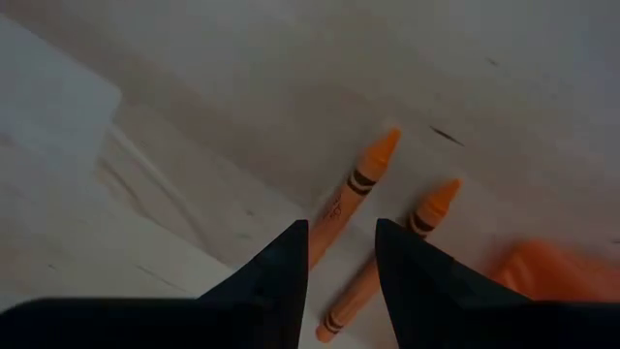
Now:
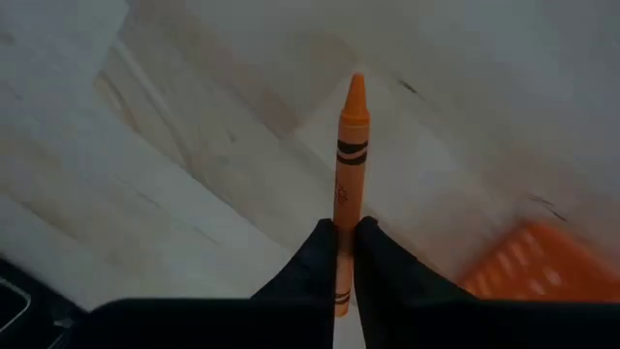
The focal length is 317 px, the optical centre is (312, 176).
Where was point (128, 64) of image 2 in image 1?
[127, 149]
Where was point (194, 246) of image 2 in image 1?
hidden
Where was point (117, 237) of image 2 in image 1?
hidden
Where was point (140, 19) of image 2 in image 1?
[134, 102]
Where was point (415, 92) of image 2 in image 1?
[453, 141]
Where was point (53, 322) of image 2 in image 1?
out of view
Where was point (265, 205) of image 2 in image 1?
hidden
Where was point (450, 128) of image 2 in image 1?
[501, 175]
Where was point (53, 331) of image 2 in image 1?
out of view
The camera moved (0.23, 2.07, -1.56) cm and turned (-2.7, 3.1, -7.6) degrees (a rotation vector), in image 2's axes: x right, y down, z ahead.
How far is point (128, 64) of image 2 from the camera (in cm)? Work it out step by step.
Same point in image 1: (127, 149)
Lens distortion: small
Without the rotation = (127, 149) rotated by (2.7, -3.1, 7.6) degrees = (108, 106)
Parallax in y = 106 - 64 = 42 px
Pixels from centre = 106 - 176 = -70 px
Depth = (focal length × move down - pixels from centre × move ahead) / parallax = (317 × 2.07 - (-70) × (-1.56)) / 42 = (656.19 - 109.2) / 42 = 546.99 / 42 = 13.0 cm
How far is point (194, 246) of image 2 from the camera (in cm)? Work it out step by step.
Same point in image 1: hidden, so can't triangulate
Depth by eye ≈ 17.0 cm
